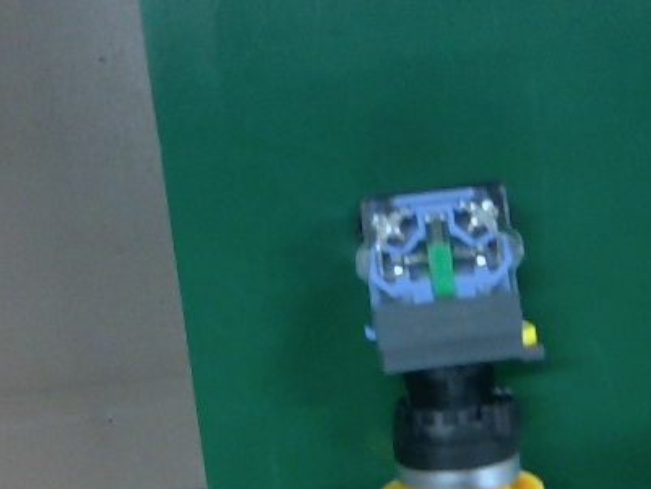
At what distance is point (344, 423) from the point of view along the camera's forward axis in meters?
0.184

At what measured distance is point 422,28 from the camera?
17.4 centimetres

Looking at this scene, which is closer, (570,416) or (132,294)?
(570,416)

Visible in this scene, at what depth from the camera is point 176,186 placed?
181mm

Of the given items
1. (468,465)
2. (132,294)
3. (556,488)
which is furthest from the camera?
(132,294)

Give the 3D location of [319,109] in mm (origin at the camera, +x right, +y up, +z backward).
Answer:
(-1, 32, -178)

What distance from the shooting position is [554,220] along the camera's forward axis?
177 millimetres

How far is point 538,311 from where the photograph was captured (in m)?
0.179

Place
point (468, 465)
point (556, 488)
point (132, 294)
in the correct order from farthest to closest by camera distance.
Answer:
point (132, 294) → point (556, 488) → point (468, 465)

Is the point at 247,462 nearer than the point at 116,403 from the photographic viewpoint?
Yes

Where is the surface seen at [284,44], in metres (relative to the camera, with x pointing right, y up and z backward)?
(-0.009, 0.047, -0.177)

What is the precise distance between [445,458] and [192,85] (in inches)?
4.06

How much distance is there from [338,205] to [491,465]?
0.068 metres

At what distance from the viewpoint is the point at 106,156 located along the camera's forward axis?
25.9 centimetres

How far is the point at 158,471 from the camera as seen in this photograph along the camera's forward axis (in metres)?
0.267

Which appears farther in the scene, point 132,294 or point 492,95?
point 132,294

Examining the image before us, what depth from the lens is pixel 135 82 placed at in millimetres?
256

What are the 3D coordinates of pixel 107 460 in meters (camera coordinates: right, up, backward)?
(-0.075, -0.075, -0.268)

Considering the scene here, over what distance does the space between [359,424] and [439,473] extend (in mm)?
27

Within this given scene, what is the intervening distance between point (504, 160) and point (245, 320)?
0.073 meters

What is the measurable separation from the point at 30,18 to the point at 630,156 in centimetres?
19.7

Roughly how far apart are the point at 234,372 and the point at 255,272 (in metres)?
0.025

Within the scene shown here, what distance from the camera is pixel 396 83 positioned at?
17.6 centimetres
